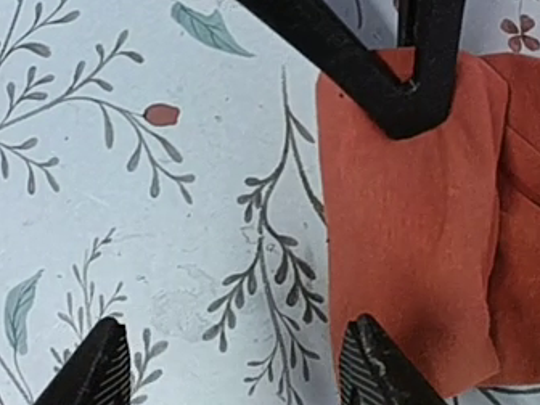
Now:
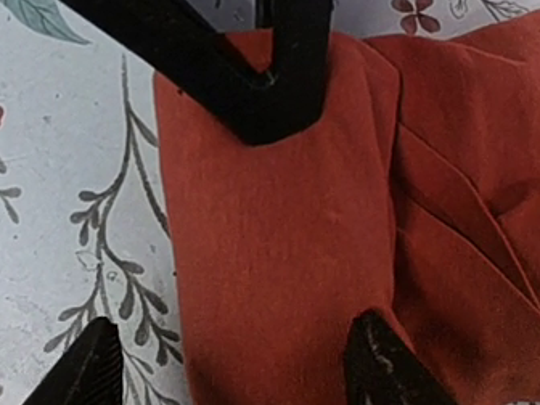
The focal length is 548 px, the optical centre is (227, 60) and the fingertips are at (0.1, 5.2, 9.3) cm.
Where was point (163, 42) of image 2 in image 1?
[337, 57]
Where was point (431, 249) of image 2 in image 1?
[530, 228]
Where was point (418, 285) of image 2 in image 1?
[518, 257]
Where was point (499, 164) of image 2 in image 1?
out of view
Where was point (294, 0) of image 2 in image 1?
[433, 26]
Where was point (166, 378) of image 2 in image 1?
[310, 334]
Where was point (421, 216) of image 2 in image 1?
[523, 202]
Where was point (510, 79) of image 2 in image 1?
out of view
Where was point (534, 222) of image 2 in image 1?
out of view
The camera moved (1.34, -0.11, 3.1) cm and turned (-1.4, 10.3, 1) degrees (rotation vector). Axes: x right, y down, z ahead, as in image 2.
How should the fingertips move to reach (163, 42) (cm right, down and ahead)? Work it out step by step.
In image 1: (337, 57)
Lens distortion: small
Corrected for the turn = (337, 57) rotated by (1.4, -10.3, -1) degrees = (237, 43)
Disparity in x = 237 - 163 = 74 px
Pixels from centre = 237 - 227 = 10 px
Depth = (focal length · move right - pixels from centre · move ahead) / disparity = (548 · 1.34 - 10 · 3.1) / 74 = (734.32 - 31) / 74 = 703.32 / 74 = 9.5 cm
Right of the camera = (x - centre x) · depth / focal length = (163 - 227) · 9.5 / 548 = -1.1 cm
Down from the camera = (y - centre y) · depth / focal length = (42 - 60) · 9.5 / 548 = -0.3 cm
From the fingertips = (right, down, depth) - fingertips = (-1.1, -0.3, 9.5) - (0.1, 5.2, 9.3) = (-1.2, -5.5, 0.2) cm
Is that point where the fingertips would close? no
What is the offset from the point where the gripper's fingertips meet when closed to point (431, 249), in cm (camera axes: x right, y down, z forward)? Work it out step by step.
In image 1: (530, 228)
Lens distortion: too large to triangulate
Depth ≈ 11.2 cm
Right of the camera ≈ 4.6 cm
Down from the camera ≈ 4.2 cm
From the fingertips = (right, down, depth) - fingertips = (4.6, 4.2, 11.2) - (0.1, 5.2, 9.3) = (4.5, -1.0, 1.9) cm
Is that point where the fingertips would close? no
